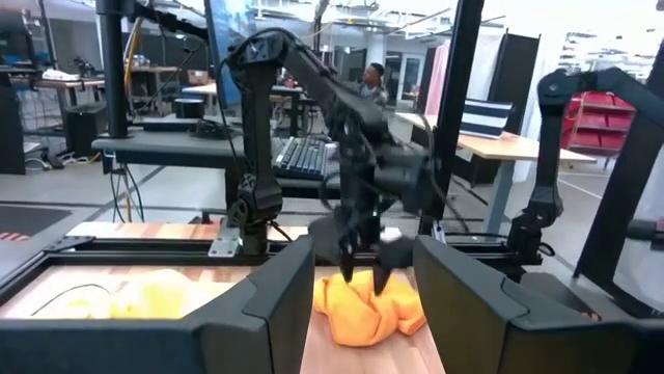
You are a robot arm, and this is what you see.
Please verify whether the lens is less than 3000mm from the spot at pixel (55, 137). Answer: no
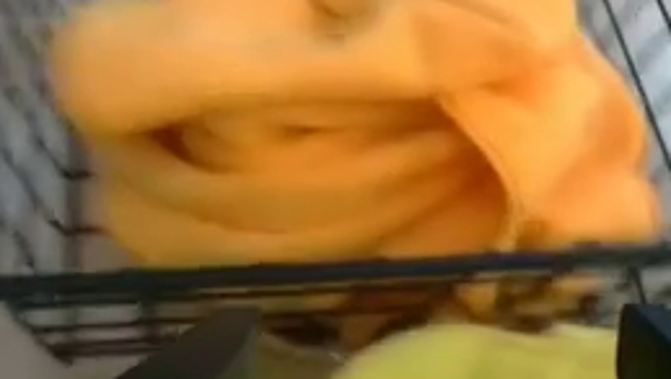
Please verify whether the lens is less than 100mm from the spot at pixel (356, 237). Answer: no
